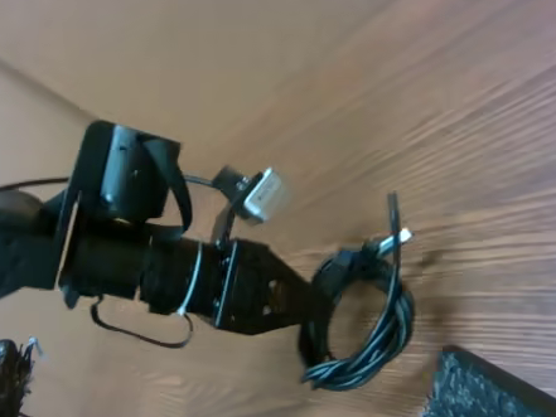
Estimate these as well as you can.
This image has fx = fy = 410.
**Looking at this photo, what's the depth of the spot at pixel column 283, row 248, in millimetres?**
525 mm.

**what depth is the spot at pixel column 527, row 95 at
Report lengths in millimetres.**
352 mm.

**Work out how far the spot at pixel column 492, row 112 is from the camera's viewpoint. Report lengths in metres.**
0.371 m.

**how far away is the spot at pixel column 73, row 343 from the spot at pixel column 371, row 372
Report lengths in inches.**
32.7 in.

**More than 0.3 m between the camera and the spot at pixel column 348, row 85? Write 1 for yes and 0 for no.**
1

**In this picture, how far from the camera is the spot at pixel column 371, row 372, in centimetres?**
29.6 cm.

